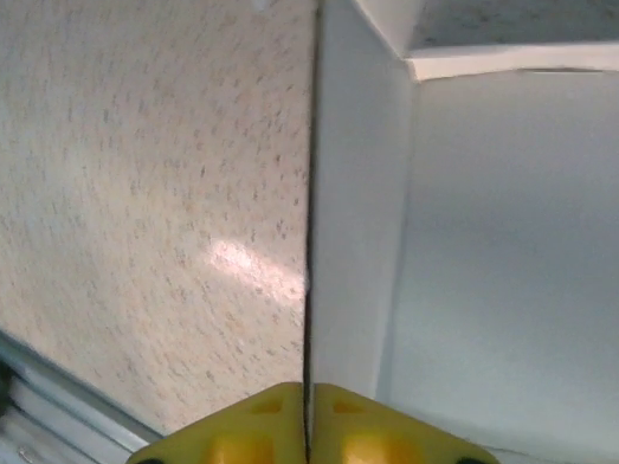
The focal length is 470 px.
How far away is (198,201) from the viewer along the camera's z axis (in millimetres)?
273

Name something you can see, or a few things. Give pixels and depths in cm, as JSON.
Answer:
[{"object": "white paper box", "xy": [513, 278], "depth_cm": 22.8}]

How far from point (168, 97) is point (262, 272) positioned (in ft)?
0.374

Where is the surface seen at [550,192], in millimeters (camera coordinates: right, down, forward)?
(111, -18, 215)

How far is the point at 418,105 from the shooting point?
0.224 m

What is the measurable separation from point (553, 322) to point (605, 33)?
131mm

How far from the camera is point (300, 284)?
26.4 centimetres

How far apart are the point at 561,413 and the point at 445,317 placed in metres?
0.075

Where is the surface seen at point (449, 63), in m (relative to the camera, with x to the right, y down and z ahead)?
(0.065, -0.078, 0.216)

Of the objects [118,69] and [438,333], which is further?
[118,69]

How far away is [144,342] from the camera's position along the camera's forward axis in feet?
1.016

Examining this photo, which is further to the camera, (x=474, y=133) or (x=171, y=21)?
(x=171, y=21)

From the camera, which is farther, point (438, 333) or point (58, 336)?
point (58, 336)

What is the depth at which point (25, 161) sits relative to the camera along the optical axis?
1.006 ft

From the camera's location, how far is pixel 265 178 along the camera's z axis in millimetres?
256

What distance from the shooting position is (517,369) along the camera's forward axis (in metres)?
0.237

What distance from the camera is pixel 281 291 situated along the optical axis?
269 millimetres

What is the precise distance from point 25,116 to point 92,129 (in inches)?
2.16
